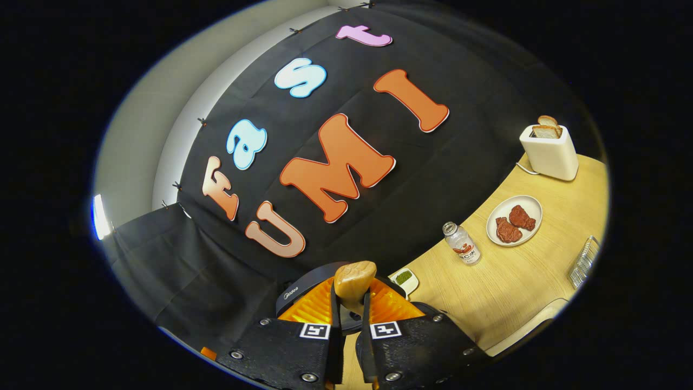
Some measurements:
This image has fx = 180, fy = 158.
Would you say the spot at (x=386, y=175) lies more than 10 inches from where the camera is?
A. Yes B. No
A
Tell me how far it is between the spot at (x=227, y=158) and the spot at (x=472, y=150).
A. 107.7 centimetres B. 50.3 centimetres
A
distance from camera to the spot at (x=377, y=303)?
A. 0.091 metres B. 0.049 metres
A
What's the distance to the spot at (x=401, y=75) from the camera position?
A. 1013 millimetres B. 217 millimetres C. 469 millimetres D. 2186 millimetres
C
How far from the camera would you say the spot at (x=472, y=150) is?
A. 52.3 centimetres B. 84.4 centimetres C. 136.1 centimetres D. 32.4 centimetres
A
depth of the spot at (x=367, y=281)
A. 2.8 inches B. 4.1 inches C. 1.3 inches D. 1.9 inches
B
